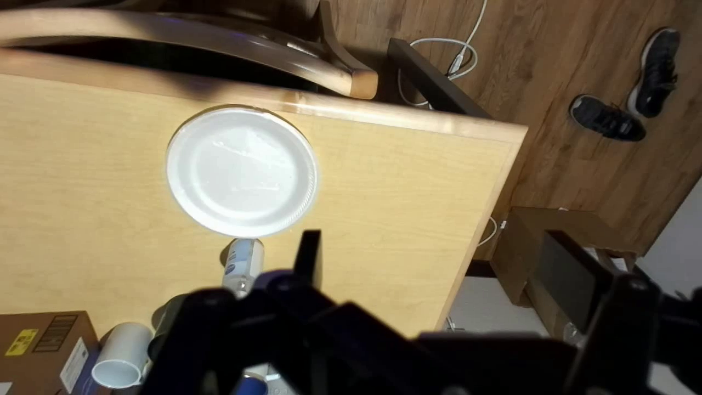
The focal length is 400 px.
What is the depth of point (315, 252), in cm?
13.6
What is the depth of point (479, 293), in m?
1.756
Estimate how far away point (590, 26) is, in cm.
136.9
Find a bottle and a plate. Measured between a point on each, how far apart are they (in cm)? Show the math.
Bottle: pixel (243, 264), depth ≈ 61.6 cm
Plate: pixel (241, 170), depth ≈ 60.9 cm
Difference in the image plane ≈ 14.2 cm
Depth difference = 61.6 - 60.9 = 0.7 cm
Straight-line distance = sqrt(difference in the image plane^2 + depth difference^2) = sqrt(14.2^2 + 0.7^2) = 14.2 cm
